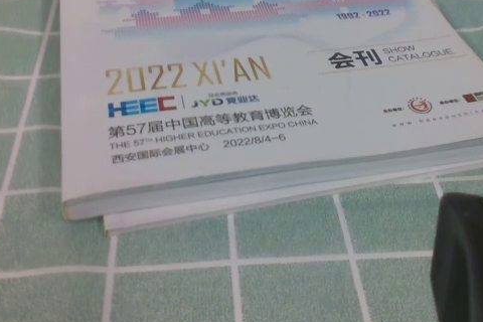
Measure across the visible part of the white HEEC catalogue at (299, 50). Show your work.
Physical span ≈ 22.0 cm
Edges: (60, 64), (465, 42)
Apparent span = √((465 − 60)² + (64 − 42)²) = 406 px
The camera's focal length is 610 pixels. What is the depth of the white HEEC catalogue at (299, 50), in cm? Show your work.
Depth = focal length × physical span ÷ apparent span = 610 × 22.0 ÷ 406 = 33.1 cm
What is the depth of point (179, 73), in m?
0.311
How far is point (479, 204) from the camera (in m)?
0.105
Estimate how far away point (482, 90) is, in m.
0.314
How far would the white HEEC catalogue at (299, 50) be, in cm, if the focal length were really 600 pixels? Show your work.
Depth = focal length × physical span ÷ apparent span = 600 × 22.0 ÷ 406 = 32.5 cm
